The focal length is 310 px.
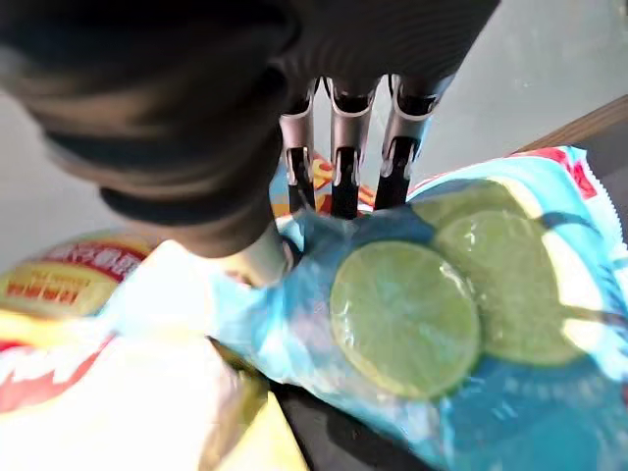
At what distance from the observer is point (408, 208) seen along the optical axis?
113 millimetres

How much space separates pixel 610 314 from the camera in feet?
0.294

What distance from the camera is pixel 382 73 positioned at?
0.071 m

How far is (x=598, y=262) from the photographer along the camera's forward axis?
0.313ft

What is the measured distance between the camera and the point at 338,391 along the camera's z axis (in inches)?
4.12

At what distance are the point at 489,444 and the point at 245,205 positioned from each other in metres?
0.094

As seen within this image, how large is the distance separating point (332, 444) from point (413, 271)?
75 millimetres

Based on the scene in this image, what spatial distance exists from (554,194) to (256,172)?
3.97 inches

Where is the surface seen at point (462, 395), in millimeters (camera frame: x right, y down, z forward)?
(49, 43, 92)

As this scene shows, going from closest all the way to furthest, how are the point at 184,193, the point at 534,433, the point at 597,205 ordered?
the point at 184,193 → the point at 534,433 → the point at 597,205

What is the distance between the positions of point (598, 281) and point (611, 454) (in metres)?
0.047

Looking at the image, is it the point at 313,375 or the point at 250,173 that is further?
the point at 313,375

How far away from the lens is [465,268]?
4.01 inches

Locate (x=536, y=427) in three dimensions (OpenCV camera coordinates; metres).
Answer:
(0.065, 0.048, 0.084)

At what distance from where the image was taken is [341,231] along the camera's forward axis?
0.116 m

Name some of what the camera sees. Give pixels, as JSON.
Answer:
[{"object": "blue chip bag", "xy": [432, 315]}]

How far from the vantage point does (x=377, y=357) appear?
10.0cm

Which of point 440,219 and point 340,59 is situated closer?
point 340,59
